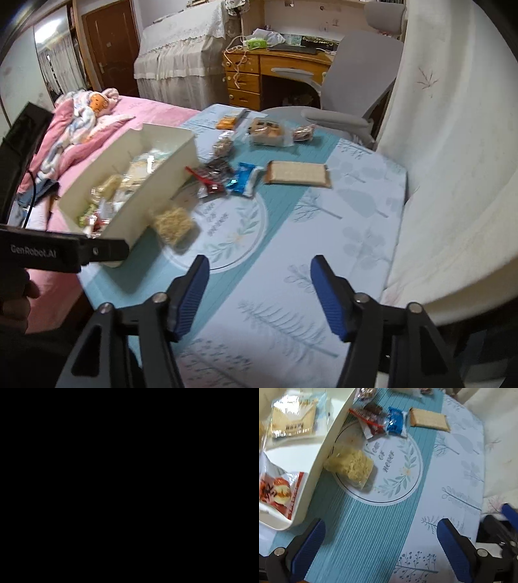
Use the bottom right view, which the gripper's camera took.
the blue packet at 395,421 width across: 4.3 centimetres
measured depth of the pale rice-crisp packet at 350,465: 26.2 centimetres
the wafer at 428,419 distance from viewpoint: 38.4 centimetres
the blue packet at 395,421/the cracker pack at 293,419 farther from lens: The blue packet
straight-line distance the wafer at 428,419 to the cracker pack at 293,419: 33.8 centimetres
